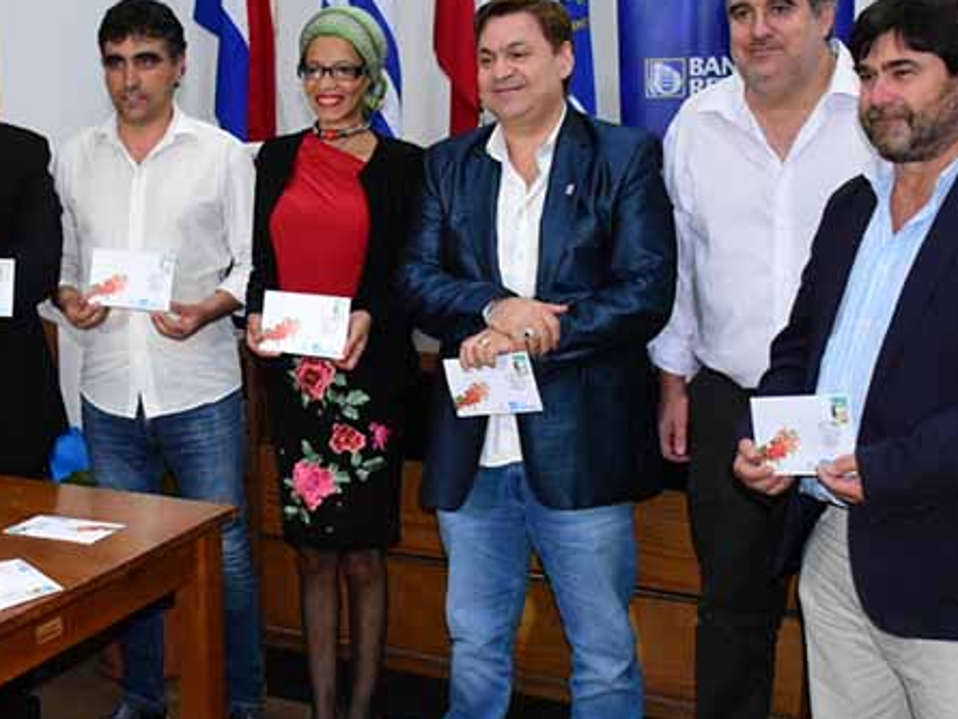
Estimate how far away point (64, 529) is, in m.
2.201
